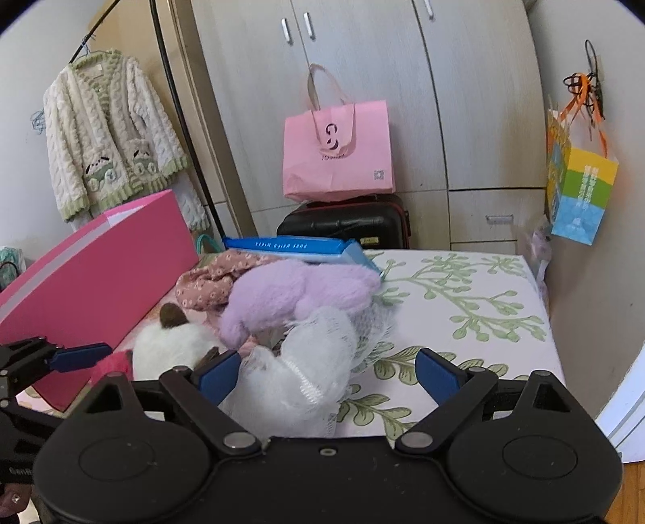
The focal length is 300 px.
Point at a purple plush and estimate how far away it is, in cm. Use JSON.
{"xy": [290, 294], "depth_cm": 17.9}
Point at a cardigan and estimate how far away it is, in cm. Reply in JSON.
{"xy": [109, 133], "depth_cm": 76.0}
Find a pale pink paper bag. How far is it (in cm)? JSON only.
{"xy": [336, 149], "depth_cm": 75.0}
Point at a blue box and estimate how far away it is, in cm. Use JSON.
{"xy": [290, 244], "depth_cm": 22.5}
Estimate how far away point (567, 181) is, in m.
0.38
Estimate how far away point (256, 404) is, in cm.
11.3
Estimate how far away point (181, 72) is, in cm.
87.6
